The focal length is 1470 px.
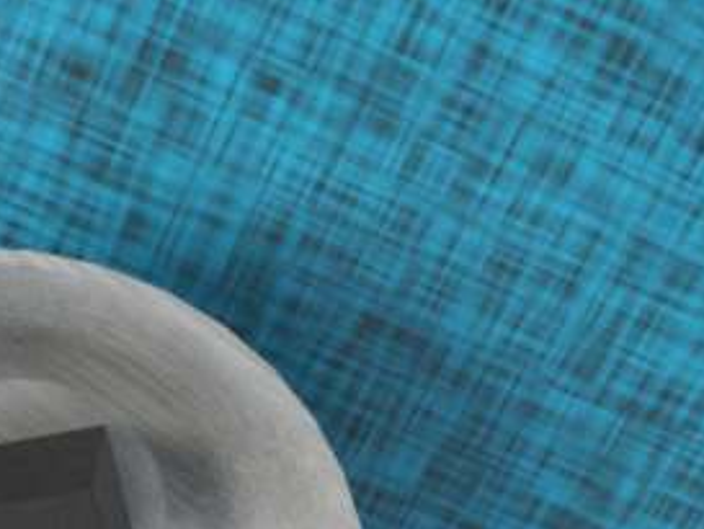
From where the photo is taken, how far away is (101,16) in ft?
1.055

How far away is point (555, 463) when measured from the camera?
36.2cm

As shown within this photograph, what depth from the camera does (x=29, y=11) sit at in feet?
1.050

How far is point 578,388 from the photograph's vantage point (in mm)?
357

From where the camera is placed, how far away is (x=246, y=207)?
1.106ft

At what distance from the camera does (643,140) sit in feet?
1.113

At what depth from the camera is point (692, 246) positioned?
0.348 m

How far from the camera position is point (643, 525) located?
369mm
